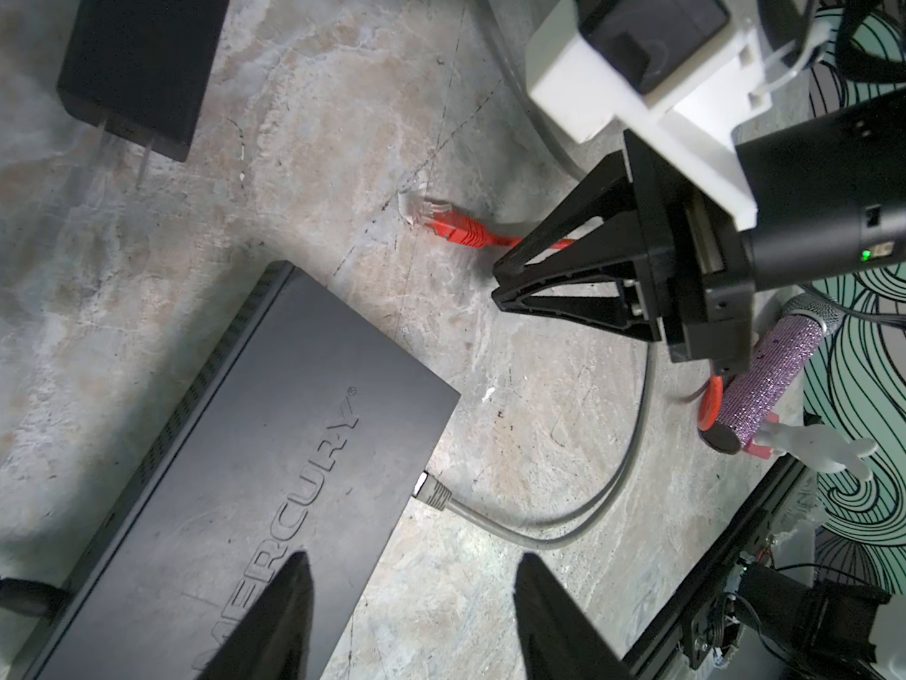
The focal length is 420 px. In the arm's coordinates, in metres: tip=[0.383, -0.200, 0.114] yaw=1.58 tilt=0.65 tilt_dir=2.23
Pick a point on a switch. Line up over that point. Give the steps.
Switch: pixel (238, 485)
Going straight down, the gripper lands at: (299, 454)
Error right in the image ≈ -0.022 m
Error up in the image ≈ -0.006 m
Image right, in the arm's axes = (cos(yaw), sin(yaw)) = (cos(1.58), sin(1.58)) = (-0.009, 1.000)
Image up, in the arm's axes = (-sin(yaw), cos(yaw)) = (-1.000, -0.009)
Move = error right × image right + error up × image up = -0.022 × (-0.009, 1.000) + (-0.006) × (-1.000, -0.009) = (0.006, -0.022) m
New position = tip + move = (0.383, -0.200) + (0.006, -0.022) = (0.389, -0.222) m
Length of the move = √(0.006² + (-0.022)²) = 0.023 m
Lined up before moving (within 0.02 m)? 0.023 ≥ 0.02, so no
